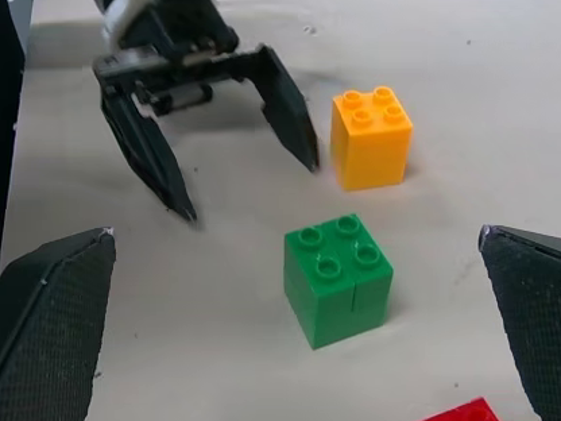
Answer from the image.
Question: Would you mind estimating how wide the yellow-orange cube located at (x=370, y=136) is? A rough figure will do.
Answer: Probably around 4 cm.

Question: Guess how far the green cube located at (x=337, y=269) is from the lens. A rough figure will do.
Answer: 19 cm or so.

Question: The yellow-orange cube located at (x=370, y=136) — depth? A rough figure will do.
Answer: The depth is 25 cm.

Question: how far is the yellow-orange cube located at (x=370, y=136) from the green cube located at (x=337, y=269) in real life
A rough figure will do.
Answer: It comes to 8 cm.

